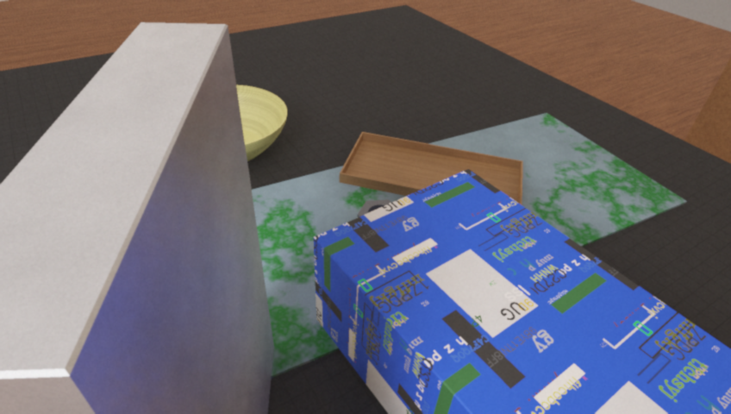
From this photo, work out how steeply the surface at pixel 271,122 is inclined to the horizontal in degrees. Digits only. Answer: 50
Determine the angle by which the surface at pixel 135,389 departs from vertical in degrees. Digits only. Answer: 0
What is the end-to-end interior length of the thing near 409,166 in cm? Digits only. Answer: 19
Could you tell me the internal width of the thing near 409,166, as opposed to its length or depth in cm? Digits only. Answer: 9
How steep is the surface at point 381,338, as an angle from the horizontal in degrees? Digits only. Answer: 90
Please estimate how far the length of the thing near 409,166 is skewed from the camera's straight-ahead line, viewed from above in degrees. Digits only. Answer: 77
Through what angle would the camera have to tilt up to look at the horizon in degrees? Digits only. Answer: 40
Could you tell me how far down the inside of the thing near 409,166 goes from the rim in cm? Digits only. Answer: 1
